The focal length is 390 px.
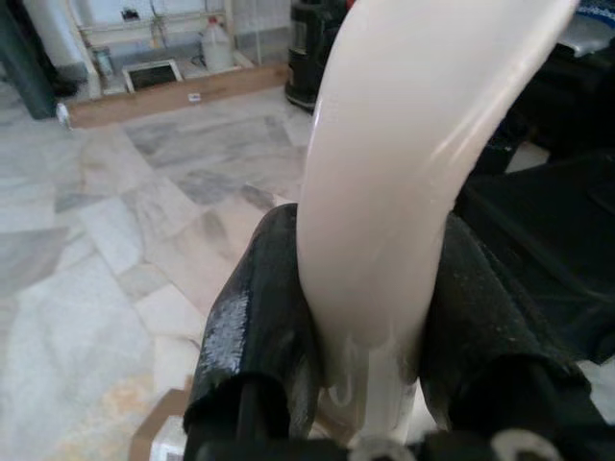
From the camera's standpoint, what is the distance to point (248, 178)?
1283 mm

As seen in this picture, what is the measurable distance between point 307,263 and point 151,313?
949mm

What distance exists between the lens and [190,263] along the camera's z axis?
1019 mm

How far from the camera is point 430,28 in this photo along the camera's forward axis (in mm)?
84

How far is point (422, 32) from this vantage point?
85mm

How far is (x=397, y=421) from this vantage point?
0.08 meters

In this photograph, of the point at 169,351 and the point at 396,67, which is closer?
the point at 396,67

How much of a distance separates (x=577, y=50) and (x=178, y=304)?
1.09 metres

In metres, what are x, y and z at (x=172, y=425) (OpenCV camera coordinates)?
(-0.244, 0.361, 0.686)

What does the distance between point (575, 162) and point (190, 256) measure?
3.251ft

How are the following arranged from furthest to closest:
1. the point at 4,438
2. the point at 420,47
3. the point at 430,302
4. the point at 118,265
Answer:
the point at 118,265, the point at 4,438, the point at 420,47, the point at 430,302

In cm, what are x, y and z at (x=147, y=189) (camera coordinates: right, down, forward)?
(-52.6, -11.1, 125.6)

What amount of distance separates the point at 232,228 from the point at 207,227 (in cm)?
7.4

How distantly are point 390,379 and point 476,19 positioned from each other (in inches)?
2.93

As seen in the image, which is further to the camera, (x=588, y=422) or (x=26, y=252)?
(x=26, y=252)

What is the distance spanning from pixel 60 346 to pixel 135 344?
0.17 m

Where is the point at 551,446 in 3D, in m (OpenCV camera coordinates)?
(0.046, 0.043, 0.074)

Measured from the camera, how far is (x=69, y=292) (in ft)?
3.16

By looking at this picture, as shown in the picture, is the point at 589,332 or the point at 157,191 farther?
the point at 157,191

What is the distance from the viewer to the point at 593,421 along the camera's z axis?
7.5cm

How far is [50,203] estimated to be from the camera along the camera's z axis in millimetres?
1220

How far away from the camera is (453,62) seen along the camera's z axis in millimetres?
85

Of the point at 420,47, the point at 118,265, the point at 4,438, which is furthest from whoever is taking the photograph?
the point at 118,265
